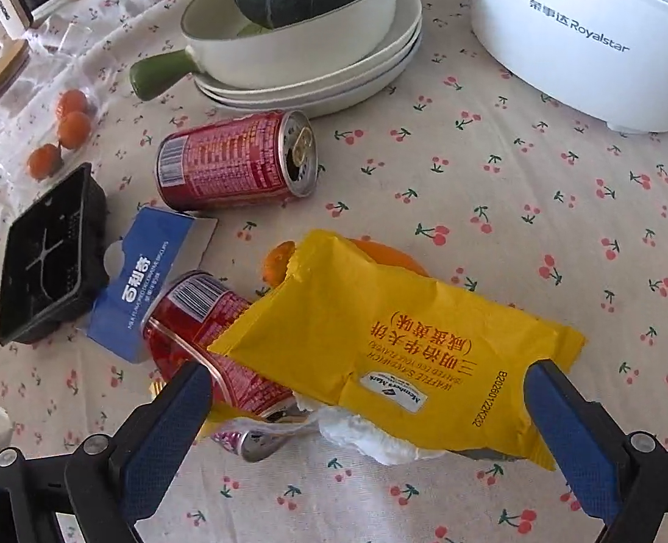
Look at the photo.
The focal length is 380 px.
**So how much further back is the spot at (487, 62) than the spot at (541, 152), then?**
3.7cm

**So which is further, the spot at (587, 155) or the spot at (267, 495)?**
the spot at (587, 155)

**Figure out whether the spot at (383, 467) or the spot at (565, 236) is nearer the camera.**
the spot at (383, 467)

